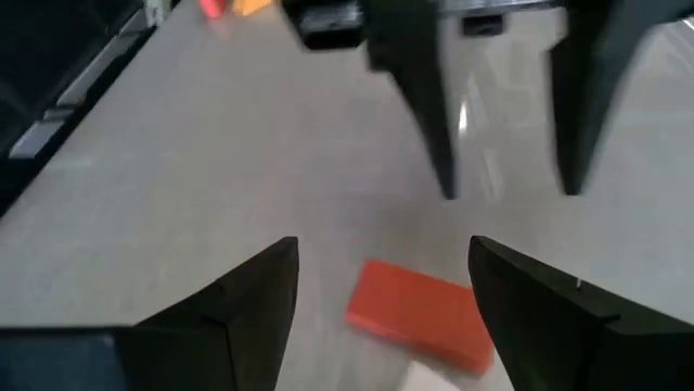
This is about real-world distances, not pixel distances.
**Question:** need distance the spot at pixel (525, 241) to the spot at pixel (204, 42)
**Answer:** about 35.3 centimeters

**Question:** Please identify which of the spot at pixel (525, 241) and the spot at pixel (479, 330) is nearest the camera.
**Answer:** the spot at pixel (479, 330)

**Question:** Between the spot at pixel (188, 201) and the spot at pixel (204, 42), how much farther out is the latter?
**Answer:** about 13.3 centimeters

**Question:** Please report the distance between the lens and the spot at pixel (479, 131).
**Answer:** about 23.0 centimeters

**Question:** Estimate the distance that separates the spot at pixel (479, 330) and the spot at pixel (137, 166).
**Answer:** about 25.4 centimeters

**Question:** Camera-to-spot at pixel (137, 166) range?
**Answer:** about 26.2 centimeters

